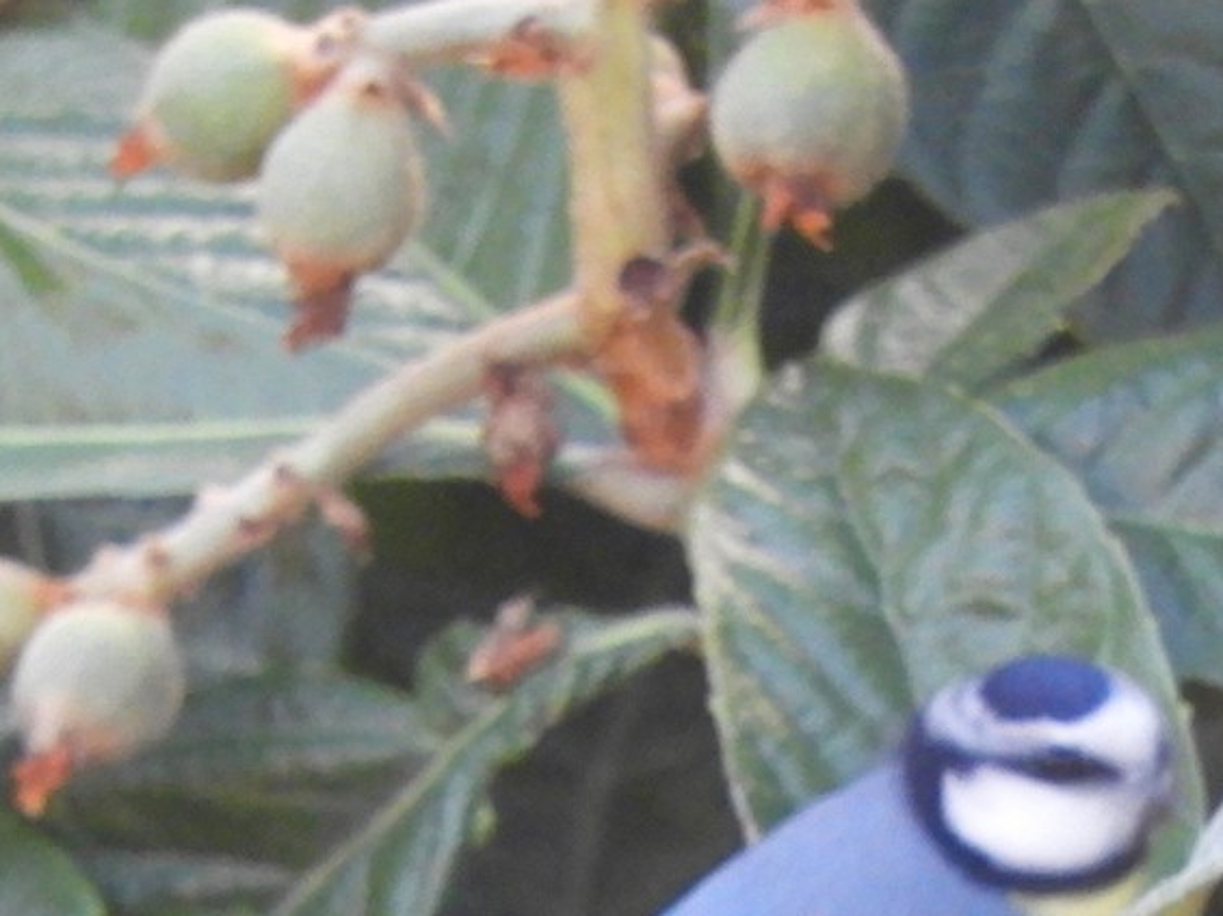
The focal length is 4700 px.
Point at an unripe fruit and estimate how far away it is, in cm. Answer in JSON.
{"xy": [343, 189], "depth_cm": 44.4}
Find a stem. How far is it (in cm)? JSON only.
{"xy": [325, 455], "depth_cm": 46.8}
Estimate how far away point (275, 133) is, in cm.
45.3
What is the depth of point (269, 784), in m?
0.522
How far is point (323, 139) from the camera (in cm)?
44.4
